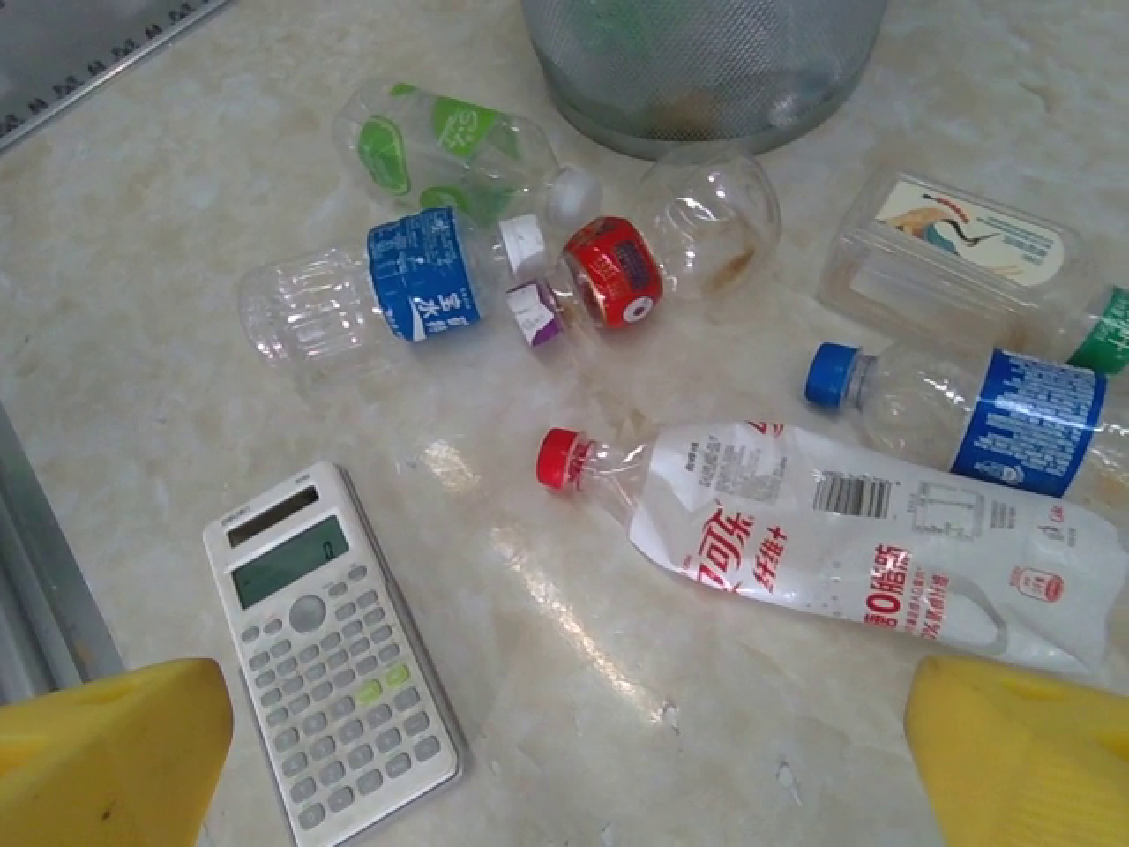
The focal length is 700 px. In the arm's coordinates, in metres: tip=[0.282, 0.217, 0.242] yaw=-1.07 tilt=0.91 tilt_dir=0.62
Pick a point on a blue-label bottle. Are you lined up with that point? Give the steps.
Blue-label bottle: pixel (380, 300)
Where the gripper would land, going straight down: (650, 740)
Gap right in the picture ≈ -0.120 m
Gap up in the picture ≈ 0.203 m
Picture right, in the arm's axes = (cos(yaw), sin(yaw)) = (cos(-1.07), sin(-1.07)) = (0.480, -0.877)
Picture up, in the arm's axes = (-sin(yaw), cos(yaw)) = (0.877, 0.480)
Move = gap right × picture right + gap up × picture up = -0.120 × (0.480, -0.877) + 0.203 × (0.877, 0.480) = (0.120, 0.203) m
New position = tip + move = (0.282, 0.217) + (0.120, 0.203) = (0.402, 0.420) m
Distance to move = √(0.120² + 0.203²) = 0.236 m
Lined up (within 0.02 m)? 0.236 ≥ 0.02, so no
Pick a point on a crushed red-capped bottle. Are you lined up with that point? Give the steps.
Crushed red-capped bottle: pixel (829, 532)
Where the gripper would land, going straight down: (650, 740)
Gap right in the picture ≈ 0.082 m
Gap up in the picture ≈ 0.078 m
Picture right, in the arm's axes = (cos(yaw), sin(yaw)) = (cos(-1.07), sin(-1.07)) = (0.480, -0.877)
Picture up, in the arm's axes = (-sin(yaw), cos(yaw)) = (0.877, 0.480)
Move = gap right × picture right + gap up × picture up = 0.082 × (0.480, -0.877) + 0.078 × (0.877, 0.480) = (0.108, -0.034) m
New position = tip + move = (0.282, 0.217) + (0.108, -0.034) = (0.390, 0.183) m
Distance to move = √(0.108² + (-0.034)²) = 0.113 m
Lined up (within 0.02 m)? 0.113 ≥ 0.02, so no
